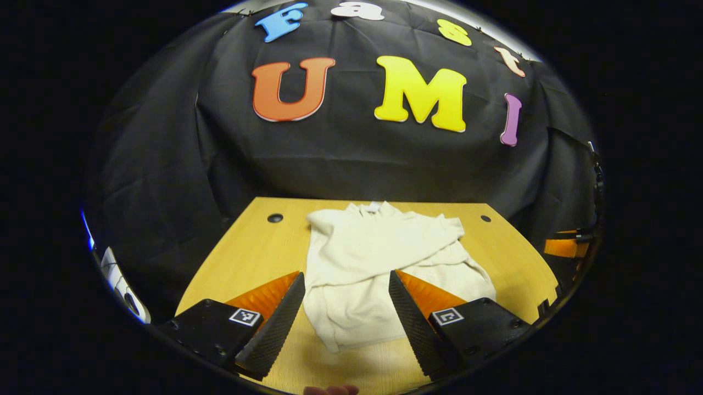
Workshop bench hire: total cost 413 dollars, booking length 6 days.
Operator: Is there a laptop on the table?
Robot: No, there isn't.
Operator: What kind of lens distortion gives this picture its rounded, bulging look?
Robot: Fisheye distortion
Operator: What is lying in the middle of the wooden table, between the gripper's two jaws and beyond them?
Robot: It is a cream-coloured garment with long sleeves.
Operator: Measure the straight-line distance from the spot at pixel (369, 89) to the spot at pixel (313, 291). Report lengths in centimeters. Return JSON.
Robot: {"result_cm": 62.6}
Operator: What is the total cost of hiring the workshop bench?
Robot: 413 dollars
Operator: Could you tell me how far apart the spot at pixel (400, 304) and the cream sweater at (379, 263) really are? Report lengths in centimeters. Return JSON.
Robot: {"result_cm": 24.0}
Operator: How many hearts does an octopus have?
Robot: Three
